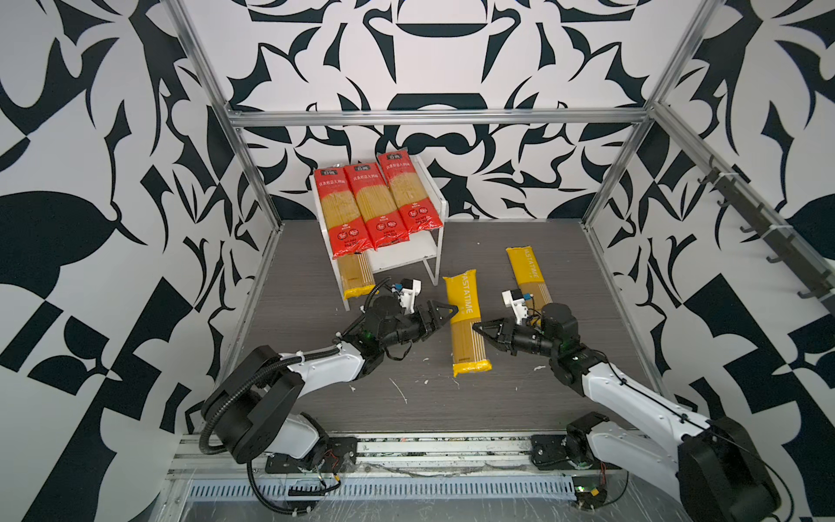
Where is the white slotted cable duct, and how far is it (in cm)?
(386, 486), 72.1 cm
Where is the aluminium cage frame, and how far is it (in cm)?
(769, 226), 60.3 cm
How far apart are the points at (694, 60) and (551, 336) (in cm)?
79.2
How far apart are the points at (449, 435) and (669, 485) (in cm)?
43.7
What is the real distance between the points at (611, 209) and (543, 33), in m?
0.646
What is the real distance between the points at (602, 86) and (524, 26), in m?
0.292
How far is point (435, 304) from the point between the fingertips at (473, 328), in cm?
12.0
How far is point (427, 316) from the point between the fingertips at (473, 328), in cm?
13.2
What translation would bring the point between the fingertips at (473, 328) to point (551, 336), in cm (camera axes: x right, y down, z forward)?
13.7, -1.0, -12.3
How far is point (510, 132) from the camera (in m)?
1.025
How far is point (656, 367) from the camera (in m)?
0.940
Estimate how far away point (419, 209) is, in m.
0.759
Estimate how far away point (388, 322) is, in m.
0.661
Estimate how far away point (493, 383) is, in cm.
86.2
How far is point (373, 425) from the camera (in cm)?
80.0
